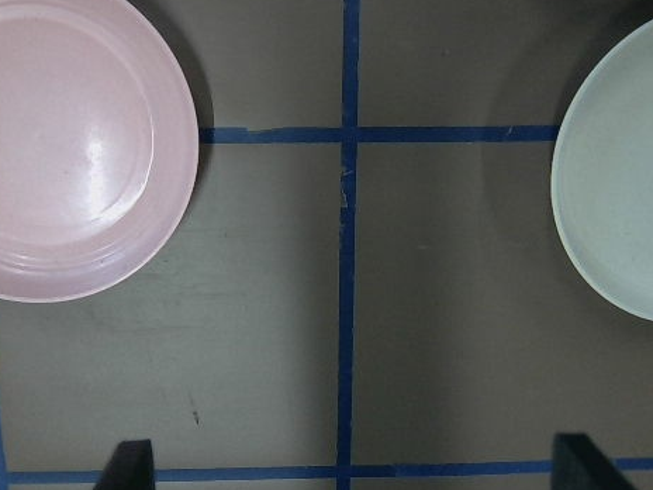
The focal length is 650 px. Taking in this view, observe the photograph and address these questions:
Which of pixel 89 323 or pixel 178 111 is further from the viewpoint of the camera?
pixel 89 323

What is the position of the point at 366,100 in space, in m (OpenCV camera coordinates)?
(0.025, -0.090, 0.406)

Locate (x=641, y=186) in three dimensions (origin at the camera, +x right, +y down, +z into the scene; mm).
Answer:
(202, -38, 427)

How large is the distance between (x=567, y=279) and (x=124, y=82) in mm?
315

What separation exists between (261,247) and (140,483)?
295mm

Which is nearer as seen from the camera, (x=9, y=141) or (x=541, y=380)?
(x=9, y=141)

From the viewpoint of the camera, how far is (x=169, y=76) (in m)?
0.379

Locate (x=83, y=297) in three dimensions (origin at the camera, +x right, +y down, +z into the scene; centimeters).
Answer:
(-16.1, 3.5, 42.7)

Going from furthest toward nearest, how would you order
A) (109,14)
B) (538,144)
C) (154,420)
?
(154,420), (538,144), (109,14)

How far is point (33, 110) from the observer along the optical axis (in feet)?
1.273

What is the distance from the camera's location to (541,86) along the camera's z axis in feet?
1.350

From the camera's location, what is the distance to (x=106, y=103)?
1.280 feet

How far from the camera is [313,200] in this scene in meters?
0.421

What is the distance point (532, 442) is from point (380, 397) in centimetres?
11.6

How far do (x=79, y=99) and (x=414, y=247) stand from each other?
231 mm

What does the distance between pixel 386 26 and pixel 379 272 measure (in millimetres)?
157

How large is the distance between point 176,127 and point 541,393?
308 millimetres

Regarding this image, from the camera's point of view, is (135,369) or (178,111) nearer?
(178,111)

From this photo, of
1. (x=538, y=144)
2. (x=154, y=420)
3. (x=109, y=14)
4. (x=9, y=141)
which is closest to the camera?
(x=109, y=14)

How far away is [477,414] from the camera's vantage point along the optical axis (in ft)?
1.543

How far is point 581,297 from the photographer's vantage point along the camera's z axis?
1.484 feet

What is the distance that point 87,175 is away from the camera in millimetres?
401

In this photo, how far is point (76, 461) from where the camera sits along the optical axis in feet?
1.503
